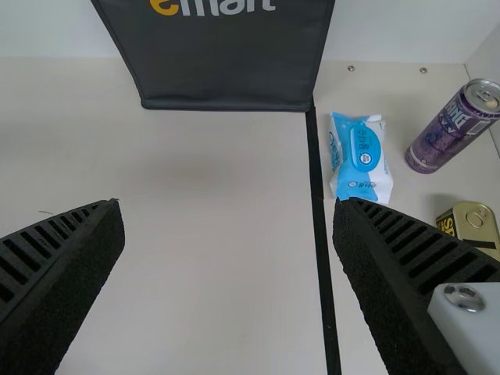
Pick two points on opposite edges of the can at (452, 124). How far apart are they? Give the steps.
Physical size: about 5.8 cm
Opposite edges: (441, 110), (469, 144)
Size in pixels = sqrt((469 - 441)^2 + (144 - 110)^2) = 44 px
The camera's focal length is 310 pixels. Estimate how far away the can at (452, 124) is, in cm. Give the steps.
Distance = focal length * physical size / size in pixels = 310 * 5.8 / 44 = 40.9 cm
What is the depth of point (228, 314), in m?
0.400
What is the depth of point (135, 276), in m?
0.418
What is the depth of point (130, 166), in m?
0.490
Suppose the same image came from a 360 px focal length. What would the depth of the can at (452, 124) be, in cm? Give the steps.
Distance = focal length * physical size / size in pixels = 360 * 5.8 / 44 = 47.5 cm
